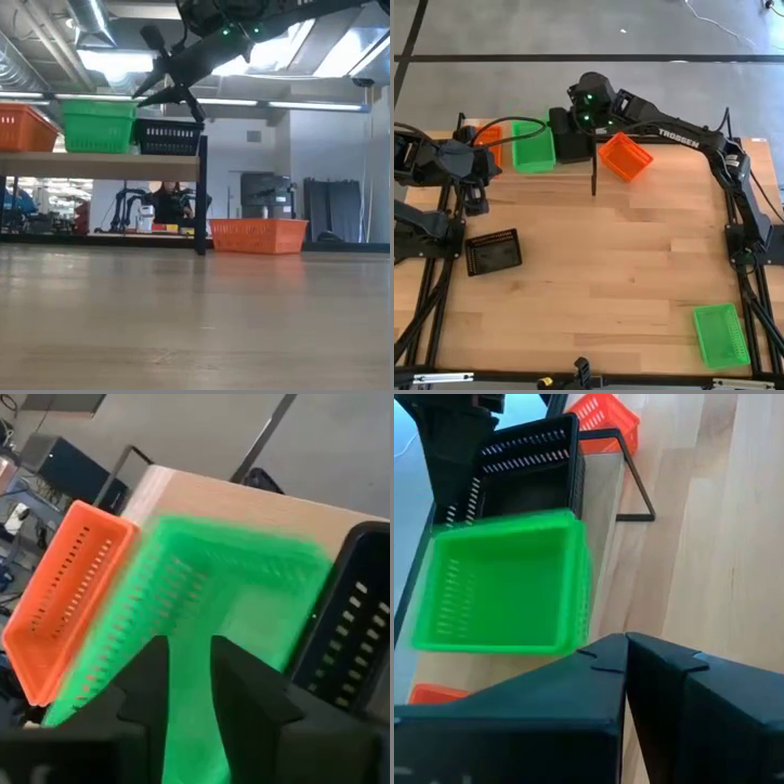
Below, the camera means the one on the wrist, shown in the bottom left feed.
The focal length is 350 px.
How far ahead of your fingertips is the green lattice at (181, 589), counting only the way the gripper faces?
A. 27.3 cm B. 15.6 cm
B.
